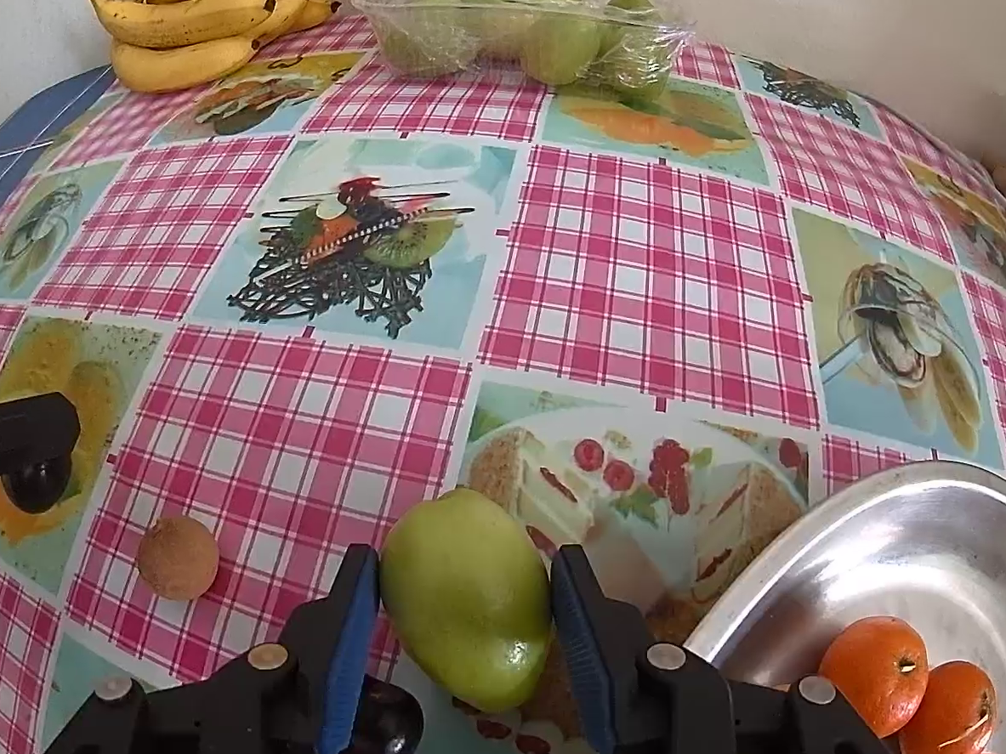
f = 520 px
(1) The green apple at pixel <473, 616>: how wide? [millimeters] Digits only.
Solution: 37
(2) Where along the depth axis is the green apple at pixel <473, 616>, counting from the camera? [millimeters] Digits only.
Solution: 106
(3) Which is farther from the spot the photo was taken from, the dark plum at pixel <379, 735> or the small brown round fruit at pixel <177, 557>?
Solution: small brown round fruit
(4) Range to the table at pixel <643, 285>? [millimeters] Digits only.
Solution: 179
